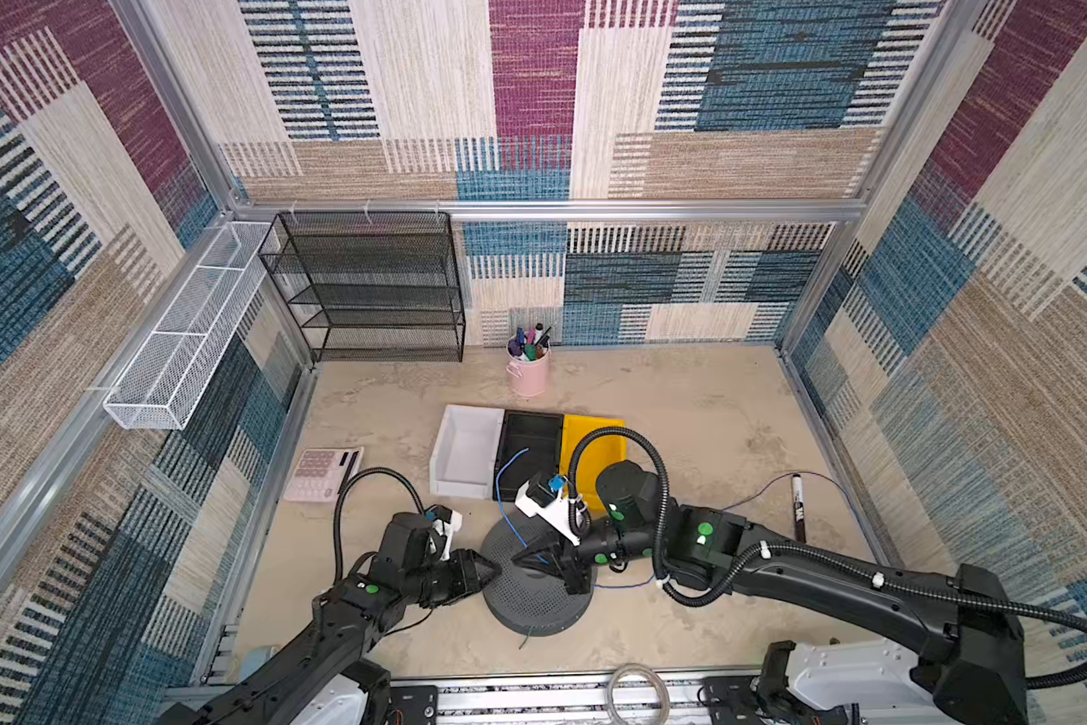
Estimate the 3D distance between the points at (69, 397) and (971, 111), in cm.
131.8
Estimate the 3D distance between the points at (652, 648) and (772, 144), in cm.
90.1
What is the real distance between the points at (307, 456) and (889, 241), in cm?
119.8
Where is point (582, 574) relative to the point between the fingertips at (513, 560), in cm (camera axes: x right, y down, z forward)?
8.5, -0.5, -6.5
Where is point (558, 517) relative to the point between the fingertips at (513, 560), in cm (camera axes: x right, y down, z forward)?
5.6, -7.3, -6.9
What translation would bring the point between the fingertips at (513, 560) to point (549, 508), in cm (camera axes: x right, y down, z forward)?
4.5, -8.4, -7.1
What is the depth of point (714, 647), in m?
0.80
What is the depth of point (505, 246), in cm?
106.3
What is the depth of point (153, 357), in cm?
72.4
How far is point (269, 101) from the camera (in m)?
0.82
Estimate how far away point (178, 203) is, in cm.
83.1
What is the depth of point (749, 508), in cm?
95.8
